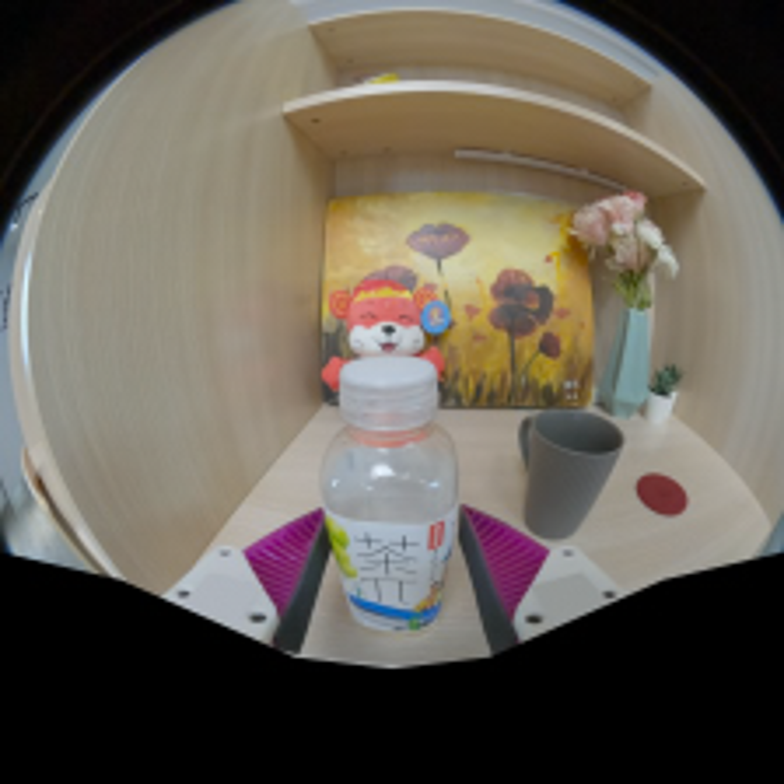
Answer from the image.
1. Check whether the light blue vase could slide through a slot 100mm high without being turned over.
no
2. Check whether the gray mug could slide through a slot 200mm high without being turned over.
yes
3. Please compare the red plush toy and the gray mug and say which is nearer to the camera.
the gray mug
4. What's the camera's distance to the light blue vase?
427mm
